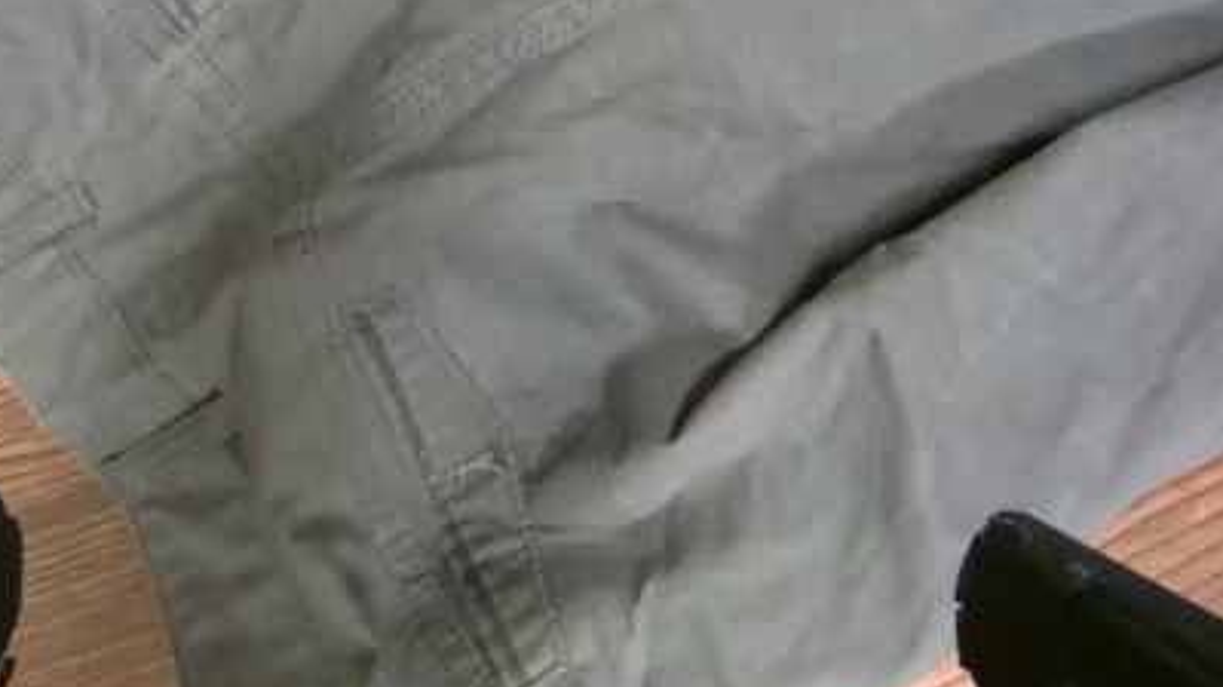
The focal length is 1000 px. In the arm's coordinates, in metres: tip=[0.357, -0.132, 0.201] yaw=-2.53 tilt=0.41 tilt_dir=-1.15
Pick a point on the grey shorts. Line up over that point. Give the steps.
Grey shorts: pixel (639, 111)
Spot straight below the gripper: (438, 271)
Offset right in the picture ≈ 0.061 m
Offset up in the picture ≈ 0.048 m
Picture right, in the arm's axes = (cos(yaw), sin(yaw)) = (cos(-2.53), sin(-2.53)) = (-0.819, -0.574)
Picture up, in the arm's axes = (-sin(yaw), cos(yaw)) = (0.574, -0.819)
Move = offset right × picture right + offset up × picture up = 0.061 × (-0.819, -0.574) + 0.048 × (0.574, -0.819) = (-0.022, -0.074) m
New position = tip + move = (0.357, -0.132) + (-0.022, -0.074) = (0.335, -0.206) m
Distance to move = √((-0.022)² + (-0.074)²) = 0.077 m
Already lined up (within 0.02 m)? 0.077 ≥ 0.02, so no
